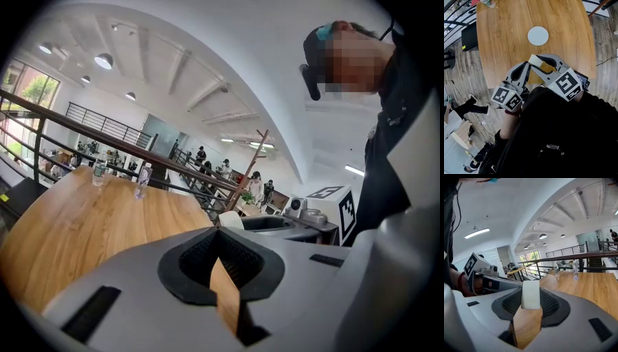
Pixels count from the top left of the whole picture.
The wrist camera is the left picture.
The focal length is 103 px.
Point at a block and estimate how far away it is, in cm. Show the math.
Position in the image: (231, 220)
Endpoints: (219, 220), (241, 220)
Span in the image = 241 − 219 = 22 px
True span ≈ 2.6 cm
Distance from the camera = focal length × true span ÷ span in the image = 103 × 2.6 ÷ 22 = 12.2 cm
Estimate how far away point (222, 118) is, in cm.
428.2
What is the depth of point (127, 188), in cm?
53.8
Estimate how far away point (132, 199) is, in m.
0.493
